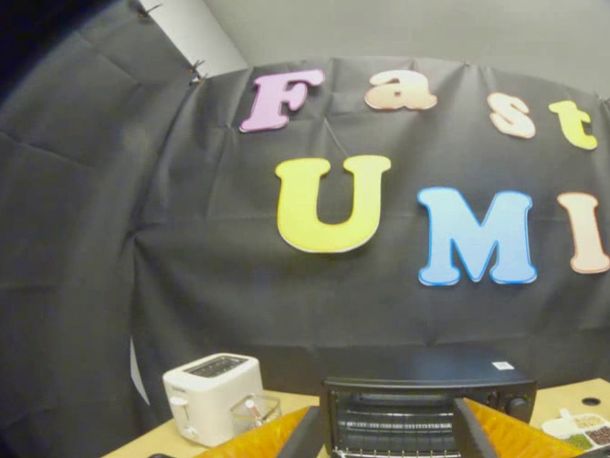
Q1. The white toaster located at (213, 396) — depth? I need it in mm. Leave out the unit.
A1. 449

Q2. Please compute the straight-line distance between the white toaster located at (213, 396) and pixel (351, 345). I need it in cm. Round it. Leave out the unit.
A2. 42

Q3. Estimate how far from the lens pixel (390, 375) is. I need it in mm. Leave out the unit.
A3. 404

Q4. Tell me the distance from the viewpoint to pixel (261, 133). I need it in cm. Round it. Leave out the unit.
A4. 99

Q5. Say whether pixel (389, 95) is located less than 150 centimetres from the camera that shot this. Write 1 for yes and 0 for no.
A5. 1

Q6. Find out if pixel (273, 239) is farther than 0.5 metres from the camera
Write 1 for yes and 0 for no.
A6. 1

